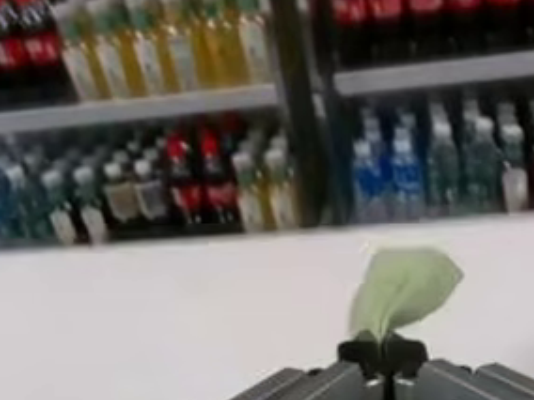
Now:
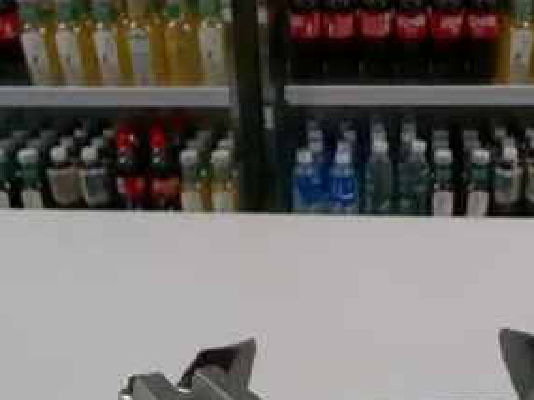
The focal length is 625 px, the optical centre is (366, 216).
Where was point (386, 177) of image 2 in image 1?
[451, 161]
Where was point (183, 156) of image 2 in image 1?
[236, 160]
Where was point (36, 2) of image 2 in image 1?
[74, 18]
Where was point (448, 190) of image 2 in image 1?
[519, 168]
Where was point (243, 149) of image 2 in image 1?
[297, 146]
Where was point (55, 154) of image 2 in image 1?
[110, 171]
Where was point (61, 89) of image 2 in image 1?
[108, 104]
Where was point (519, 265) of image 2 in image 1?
out of view
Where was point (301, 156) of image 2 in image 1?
[358, 148]
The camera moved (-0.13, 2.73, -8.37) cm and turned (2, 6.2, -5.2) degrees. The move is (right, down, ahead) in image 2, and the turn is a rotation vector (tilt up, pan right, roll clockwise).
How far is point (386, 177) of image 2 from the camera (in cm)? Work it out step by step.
In image 1: (451, 161)
Lens distortion: small
With the camera's turn undone = (451, 161) rotated by (-2, -6.2, 5.2) degrees = (386, 188)
Parallax in y = 188 - 177 = 11 px
Pixels from centre = 188 - 216 = -28 px
Depth = (focal length * move down - pixels from centre * move ahead) / parallax = (625 * 2.73 - (-28) * (-8.37)) / 11 = (1706.25 - 234.36) / 11 = 1471.89 / 11 = 133.8 cm
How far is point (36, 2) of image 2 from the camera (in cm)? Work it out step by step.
In image 1: (74, 18)
Lens distortion: small
With the camera's turn undone = (74, 18) rotated by (-2, -6.2, 5.2) degrees = (11, 1)
Parallax in x = 11 - 36 = -25 px
Pixels from centre = 11 - 366 = -355 px
Depth = (focal length * move right - pixels from centre * move ahead) / parallax = (625 * (-0.13) - (-355) * (-8.37)) / (-25) = (-81.25 - 2971.35) / (-25) = -3052.6 / (-25) = 122.1 cm
